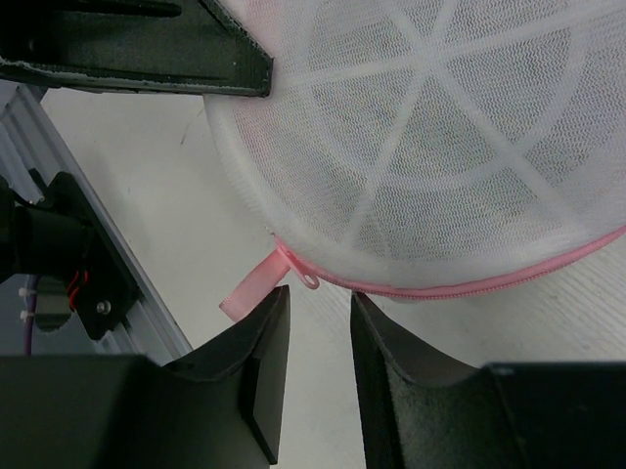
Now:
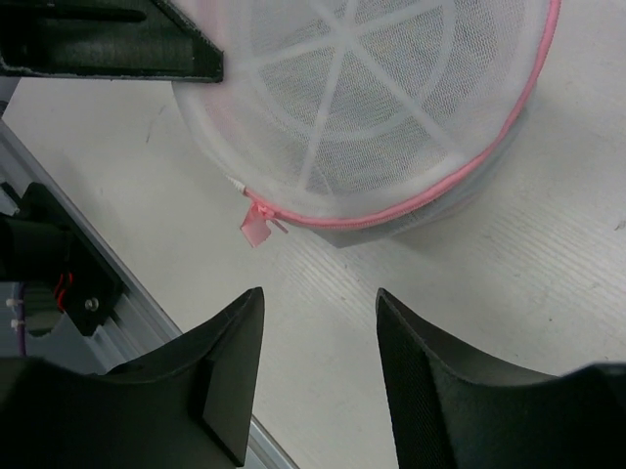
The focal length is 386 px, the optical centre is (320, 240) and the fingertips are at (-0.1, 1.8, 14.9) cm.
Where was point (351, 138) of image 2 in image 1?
[423, 186]
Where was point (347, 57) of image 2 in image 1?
[429, 84]
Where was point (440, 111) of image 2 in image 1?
[553, 166]
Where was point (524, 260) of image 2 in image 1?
[596, 331]
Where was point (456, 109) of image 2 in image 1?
[578, 165]
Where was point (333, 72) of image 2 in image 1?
[408, 101]
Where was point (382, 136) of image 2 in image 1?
[467, 189]
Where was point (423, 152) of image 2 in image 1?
[522, 217]
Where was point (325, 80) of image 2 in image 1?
[396, 110]
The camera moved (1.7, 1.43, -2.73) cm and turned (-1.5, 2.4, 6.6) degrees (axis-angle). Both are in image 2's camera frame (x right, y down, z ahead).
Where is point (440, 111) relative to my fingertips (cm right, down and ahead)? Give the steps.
In image 1: (553, 166)
Lens distortion: small
With the camera's turn undone = (553, 166) rotated by (1.5, -2.4, -6.6) degrees = (523, 132)
Parallax in x = 523 − 440 = 83 px
Pixels from centre = 523 − 320 = 203 px
Depth = (focal length × move right − pixels from centre × move ahead) ÷ parallax = (386 × 1.7 − 203 × (-2.73)) ÷ 83 = (656.2 − (-554.19)) ÷ 83 = 1210.39 ÷ 83 = 14.6 cm
Right of the camera = (x − centre x) × depth ÷ focal length = (440 − 320) × 14.6 ÷ 386 = 4.5 cm
Down from the camera = (y − centre y) × depth ÷ focal length = (111 − 240) × 14.6 ÷ 386 = -4.9 cm
Offset = (right, down, depth) − fingertips = (4.5, -4.9, 14.6) − (-0.1, 1.8, 14.9) = (4.6, -6.7, -0.3) cm
Between the fingers? no
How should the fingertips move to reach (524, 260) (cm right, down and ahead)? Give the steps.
In image 1: (596, 331)
Lens distortion: small
With the camera's turn undone = (596, 331) rotated by (1.5, -2.4, -6.6) degrees = (579, 288)
Parallax in x = 579 − 524 = 55 px
Pixels from centre = 579 − 320 = 259 px
Depth = (focal length × move right − pixels from centre × move ahead) ÷ parallax = (386 × 1.7 − 259 × (-2.73)) ÷ 55 = (656.2 − (-707.07)) ÷ 55 = 1363.27 ÷ 55 = 24.8 cm
Right of the camera = (x − centre x) × depth ÷ focal length = (524 − 320) × 24.8 ÷ 386 = 13.1 cm
Down from the camera = (y − centre y) × depth ÷ focal length = (260 − 240) × 24.8 ÷ 386 = 1.3 cm
Offset = (right, down, depth) − fingertips = (13.1, 1.3, 24.8) − (-0.1, 1.8, 14.9) = (13.2, -0.5, 9.9) cm
Between the fingers? no
